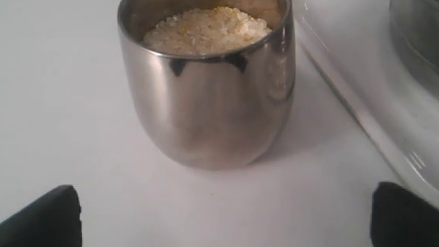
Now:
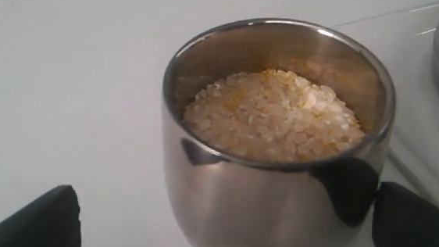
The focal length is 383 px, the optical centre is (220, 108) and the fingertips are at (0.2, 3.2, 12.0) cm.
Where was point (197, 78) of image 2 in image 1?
[159, 12]
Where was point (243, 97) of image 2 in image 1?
[191, 26]
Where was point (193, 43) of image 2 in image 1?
out of view
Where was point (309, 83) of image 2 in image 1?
[249, 16]
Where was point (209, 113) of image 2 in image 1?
[163, 37]
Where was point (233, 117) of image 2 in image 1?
[181, 40]
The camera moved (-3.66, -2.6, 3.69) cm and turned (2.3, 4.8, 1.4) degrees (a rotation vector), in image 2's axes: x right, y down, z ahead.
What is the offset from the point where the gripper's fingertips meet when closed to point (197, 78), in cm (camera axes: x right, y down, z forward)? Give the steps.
Match in image 1: (159, 12)
Lens distortion: small
Corrected for the turn = (159, 12) rotated by (-2.3, -4.8, -1.4) degrees = (124, 29)
Shift in x = 124 − 197 = -73 px
Pixels from centre = 124 − 220 = -96 px
Depth = (focal length × move right − pixels from centre × move ahead) ÷ shift = (383 × (-3.66) − (-96) × 3.69) ÷ (-73) = (-1401.78 − (-354.24)) ÷ (-73) = -1047.54 ÷ (-73) = 14.3 cm
Right of the camera = (x − centre x) × depth ÷ focal length = (197 − 220) × 14.3 ÷ 383 = -0.9 cm
Down from the camera = (y − centre y) × depth ÷ focal length = (78 − 108) × 14.3 ÷ 383 = -1.1 cm
From the fingertips = (right, down, depth) − fingertips = (-0.9, -1.1, 14.3) − (0.2, 3.2, 12.0) = (-1.1, -4.3, 2.3) cm
Between the fingers? no
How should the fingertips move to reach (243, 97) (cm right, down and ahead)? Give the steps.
Match in image 1: (191, 26)
Lens distortion: small
Corrected for the turn = (191, 26) rotated by (-2.3, -4.8, -1.4) degrees = (157, 42)
Shift in x = 157 − 243 = -86 px
Pixels from centre = 157 − 220 = -63 px
Depth = (focal length × move right − pixels from centre × move ahead) ÷ shift = (383 × (-3.66) − (-63) × 3.69) ÷ (-86) = (-1401.78 − (-232.47)) ÷ (-86) = -1169.31 ÷ (-86) = 13.6 cm
Right of the camera = (x − centre x) × depth ÷ focal length = (243 − 220) × 13.6 ÷ 383 = 0.8 cm
Down from the camera = (y − centre y) × depth ÷ focal length = (97 − 108) × 13.6 ÷ 383 = -0.4 cm
From the fingertips = (right, down, depth) − fingertips = (0.8, -0.4, 13.6) − (0.2, 3.2, 12.0) = (0.6, -3.6, 1.6) cm
Between the fingers? no
